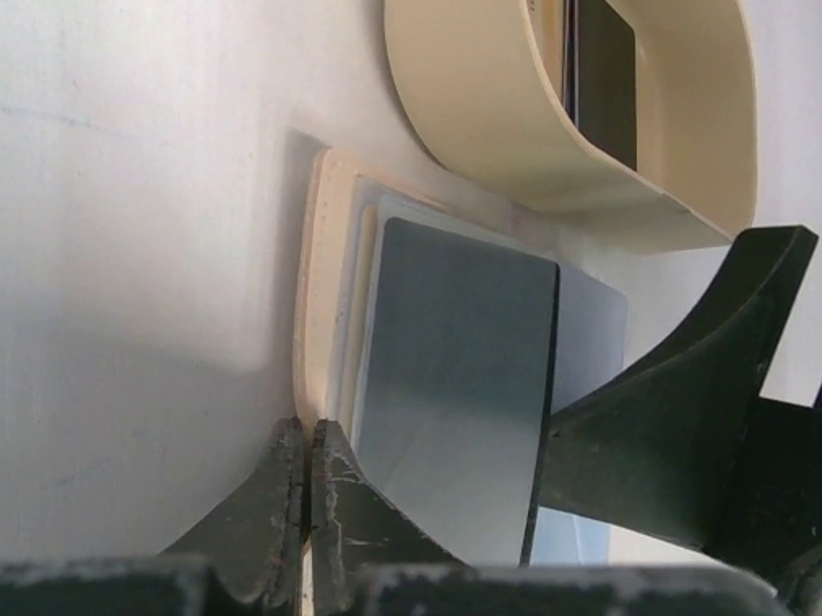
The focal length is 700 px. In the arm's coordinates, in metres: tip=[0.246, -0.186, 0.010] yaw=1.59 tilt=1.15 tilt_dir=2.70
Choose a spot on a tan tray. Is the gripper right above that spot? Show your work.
Tan tray: pixel (471, 108)
Going straight down, the gripper lands at: (287, 435)
Gap right in the picture: about 0.041 m
Gap up in the picture: about 0.080 m
Picture right, in the arm's axes = (cos(yaw), sin(yaw)) = (cos(1.59), sin(1.59)) = (-0.019, 1.000)
Picture up, in the arm's axes = (-sin(yaw), cos(yaw)) = (-1.000, -0.019)
Move = gap right * picture right + gap up * picture up = 0.041 * (-0.019, 1.000) + 0.080 * (-1.000, -0.019) = (-0.081, 0.039) m
Goal = tip + move = (0.246, -0.186) + (-0.081, 0.039) = (0.165, -0.147) m
Length of the move = sqrt((-0.081)^2 + 0.039^2) = 0.090 m
Lined up (within 0.02 m)? 0.090 >= 0.02, so no
